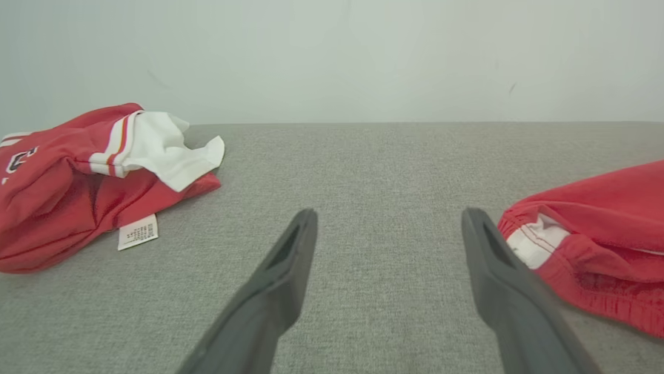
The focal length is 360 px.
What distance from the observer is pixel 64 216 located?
0.269 meters

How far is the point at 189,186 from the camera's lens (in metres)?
0.310

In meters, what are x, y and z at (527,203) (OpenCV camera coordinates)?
(0.123, 0.010, 0.212)

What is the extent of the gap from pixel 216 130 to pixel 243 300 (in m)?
0.434

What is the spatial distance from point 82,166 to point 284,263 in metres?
0.244

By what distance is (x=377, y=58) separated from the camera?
1.952ft

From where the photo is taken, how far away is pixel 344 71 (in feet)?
2.002

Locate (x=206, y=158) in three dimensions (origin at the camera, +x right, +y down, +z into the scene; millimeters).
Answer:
(-121, -27, 378)

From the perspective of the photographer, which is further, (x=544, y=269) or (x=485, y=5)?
(x=485, y=5)

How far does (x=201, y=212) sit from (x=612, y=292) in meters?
0.294

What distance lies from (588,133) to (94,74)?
0.748m

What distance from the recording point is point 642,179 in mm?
213

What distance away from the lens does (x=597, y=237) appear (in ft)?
0.622

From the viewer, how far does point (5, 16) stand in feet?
2.061

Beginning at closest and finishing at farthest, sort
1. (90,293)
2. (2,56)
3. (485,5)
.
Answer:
(90,293) < (485,5) < (2,56)

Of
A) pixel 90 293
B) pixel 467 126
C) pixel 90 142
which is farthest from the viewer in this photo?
pixel 467 126

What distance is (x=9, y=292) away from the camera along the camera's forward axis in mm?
256

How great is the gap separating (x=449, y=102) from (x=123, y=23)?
53.4 centimetres

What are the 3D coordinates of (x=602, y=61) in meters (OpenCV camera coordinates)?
(0.449, -0.213, 0.550)

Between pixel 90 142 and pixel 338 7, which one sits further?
pixel 338 7

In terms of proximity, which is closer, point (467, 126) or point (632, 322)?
point (632, 322)

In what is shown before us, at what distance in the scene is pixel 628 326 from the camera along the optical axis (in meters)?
0.175

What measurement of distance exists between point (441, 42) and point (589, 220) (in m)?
0.455
